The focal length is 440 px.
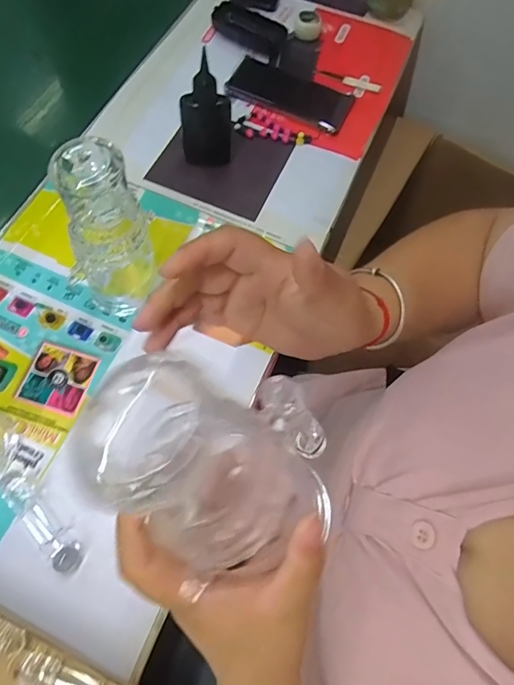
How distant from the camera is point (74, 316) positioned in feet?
1.491

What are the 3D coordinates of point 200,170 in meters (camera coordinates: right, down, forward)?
(-0.072, -0.216, 0.549)

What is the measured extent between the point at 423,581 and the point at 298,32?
0.711 meters

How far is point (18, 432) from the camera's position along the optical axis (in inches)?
16.01

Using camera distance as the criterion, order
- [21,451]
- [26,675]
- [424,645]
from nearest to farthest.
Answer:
[424,645], [26,675], [21,451]

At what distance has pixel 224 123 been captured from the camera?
19.58 inches

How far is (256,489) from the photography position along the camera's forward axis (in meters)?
0.227

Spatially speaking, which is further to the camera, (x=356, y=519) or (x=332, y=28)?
(x=332, y=28)

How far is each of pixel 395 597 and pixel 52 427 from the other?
1.041ft

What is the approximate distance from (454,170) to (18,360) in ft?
2.541

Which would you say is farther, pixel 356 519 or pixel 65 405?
pixel 65 405

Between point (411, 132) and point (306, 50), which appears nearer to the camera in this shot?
point (306, 50)

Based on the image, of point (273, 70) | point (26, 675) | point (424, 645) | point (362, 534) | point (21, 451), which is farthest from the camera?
point (273, 70)

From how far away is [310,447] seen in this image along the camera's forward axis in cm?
28.8

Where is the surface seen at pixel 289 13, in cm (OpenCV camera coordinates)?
(4.9, -50.9, 67.5)

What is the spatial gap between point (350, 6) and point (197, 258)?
0.691 meters

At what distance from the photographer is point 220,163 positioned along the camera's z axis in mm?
553

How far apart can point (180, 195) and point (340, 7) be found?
0.450 m

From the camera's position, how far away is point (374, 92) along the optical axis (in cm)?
61.8

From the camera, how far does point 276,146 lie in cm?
56.4

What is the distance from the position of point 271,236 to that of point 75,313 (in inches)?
9.19

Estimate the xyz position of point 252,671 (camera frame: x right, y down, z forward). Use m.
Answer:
(-0.003, 0.168, 0.233)

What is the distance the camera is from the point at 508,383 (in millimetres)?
265
